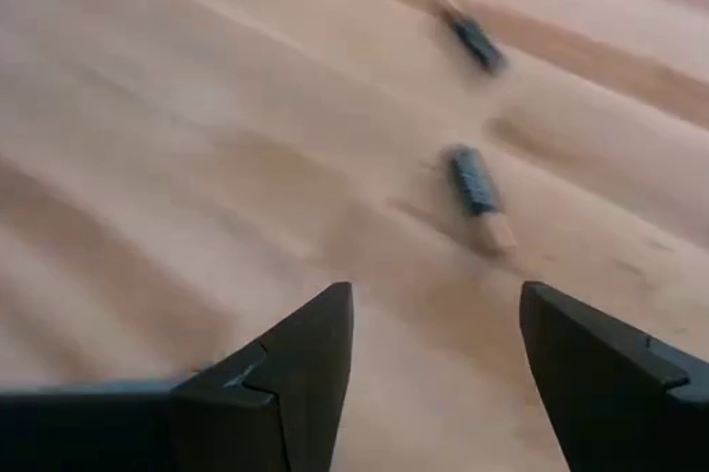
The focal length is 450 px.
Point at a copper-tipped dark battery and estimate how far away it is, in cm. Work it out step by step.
Pixel: (470, 175)
Edge pixels: (457, 146), (504, 251)
Size in pixels = √((504 - 457)² + (251 - 146)²) = 115 px
Physical size ≈ 5.1 cm
Distance from the camera = focal length · physical size / size in pixels = 450 · 5.1 / 115 = 20.0 cm
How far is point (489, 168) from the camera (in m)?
0.205
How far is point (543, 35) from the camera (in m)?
0.205
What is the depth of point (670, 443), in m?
0.057
